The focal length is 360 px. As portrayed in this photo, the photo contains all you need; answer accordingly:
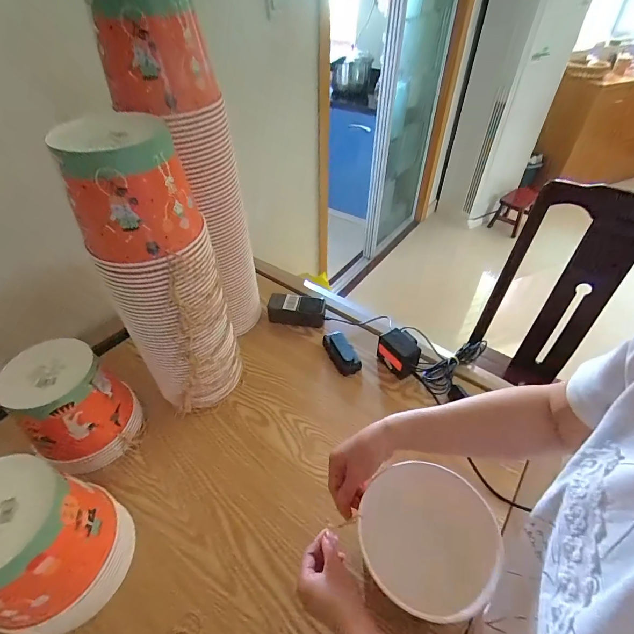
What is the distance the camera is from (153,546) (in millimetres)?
523

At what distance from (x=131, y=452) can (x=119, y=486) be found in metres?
0.06

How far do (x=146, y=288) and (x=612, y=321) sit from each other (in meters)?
1.18

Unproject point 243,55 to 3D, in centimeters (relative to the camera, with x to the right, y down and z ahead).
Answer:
(-24.1, -85.4, 117.4)

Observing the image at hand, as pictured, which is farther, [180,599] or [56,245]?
[56,245]

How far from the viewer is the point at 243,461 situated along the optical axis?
61.1 cm

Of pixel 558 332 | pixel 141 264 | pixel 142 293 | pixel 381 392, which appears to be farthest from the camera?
pixel 558 332

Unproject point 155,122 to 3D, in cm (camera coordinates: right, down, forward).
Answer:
(-19.5, -23.5, 43.5)

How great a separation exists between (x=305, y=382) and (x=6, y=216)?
2.211ft

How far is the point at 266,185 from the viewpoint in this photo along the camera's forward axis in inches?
67.85

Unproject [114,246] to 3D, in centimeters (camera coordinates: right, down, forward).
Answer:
(-24.8, -8.6, 44.0)

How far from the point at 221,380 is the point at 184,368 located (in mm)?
76

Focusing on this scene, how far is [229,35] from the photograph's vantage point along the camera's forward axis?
1.12 m

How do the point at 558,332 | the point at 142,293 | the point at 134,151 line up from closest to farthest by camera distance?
the point at 134,151
the point at 142,293
the point at 558,332

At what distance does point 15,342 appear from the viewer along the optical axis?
739 mm

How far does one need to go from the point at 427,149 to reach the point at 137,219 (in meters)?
1.97

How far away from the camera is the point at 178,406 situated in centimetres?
66.9

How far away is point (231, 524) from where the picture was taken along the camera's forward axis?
54.3cm

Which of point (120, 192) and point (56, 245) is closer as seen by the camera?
point (120, 192)

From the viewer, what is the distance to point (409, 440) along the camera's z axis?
1.493 ft

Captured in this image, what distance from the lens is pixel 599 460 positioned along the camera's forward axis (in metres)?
0.30

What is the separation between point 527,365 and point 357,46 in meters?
2.27

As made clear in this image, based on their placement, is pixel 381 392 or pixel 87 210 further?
pixel 381 392
